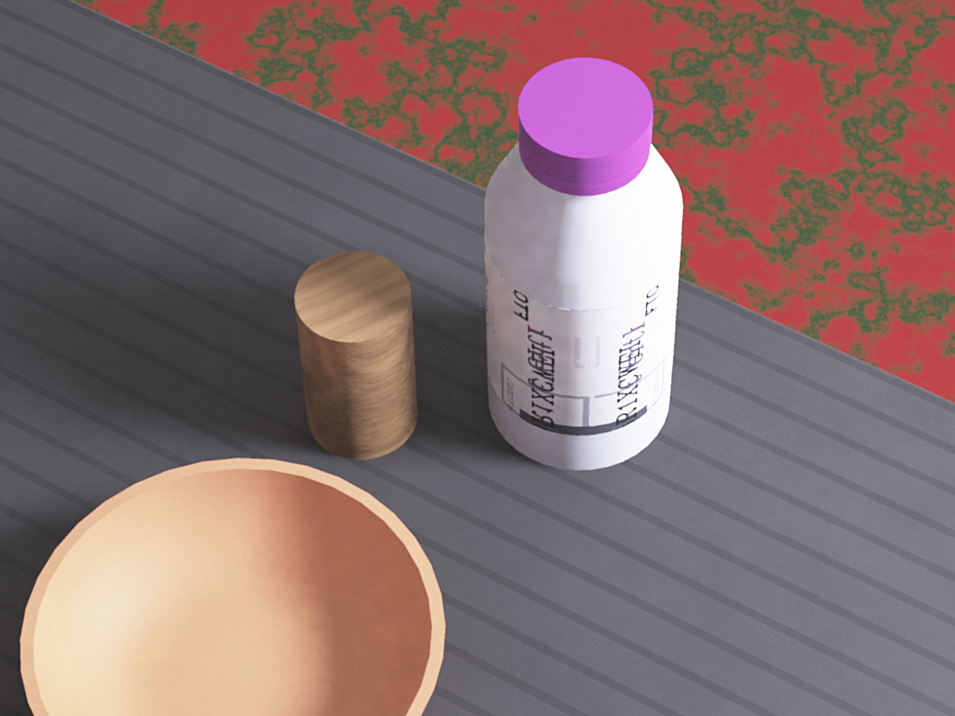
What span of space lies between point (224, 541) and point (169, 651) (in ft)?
0.100

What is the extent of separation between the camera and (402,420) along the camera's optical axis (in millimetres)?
700

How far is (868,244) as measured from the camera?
1.834 meters

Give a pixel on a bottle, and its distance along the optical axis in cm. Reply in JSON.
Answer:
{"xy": [582, 270], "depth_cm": 64.0}

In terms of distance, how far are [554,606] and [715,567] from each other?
0.041m

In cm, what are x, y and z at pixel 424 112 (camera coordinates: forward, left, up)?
(190.8, 3.6, 16.7)

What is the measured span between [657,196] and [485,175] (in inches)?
48.64

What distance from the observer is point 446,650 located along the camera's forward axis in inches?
26.43

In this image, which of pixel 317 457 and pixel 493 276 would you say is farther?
pixel 317 457

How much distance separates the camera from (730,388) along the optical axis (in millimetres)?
716

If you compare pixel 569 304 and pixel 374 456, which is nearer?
pixel 569 304

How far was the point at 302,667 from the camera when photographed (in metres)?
0.665

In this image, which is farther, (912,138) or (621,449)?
(912,138)

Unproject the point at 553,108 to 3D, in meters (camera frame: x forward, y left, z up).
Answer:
(0.628, -0.017, 0.056)

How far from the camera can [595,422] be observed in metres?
0.686

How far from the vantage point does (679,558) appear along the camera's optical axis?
2.251 ft

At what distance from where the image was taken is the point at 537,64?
1.933 m

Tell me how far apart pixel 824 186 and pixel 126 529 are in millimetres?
1244
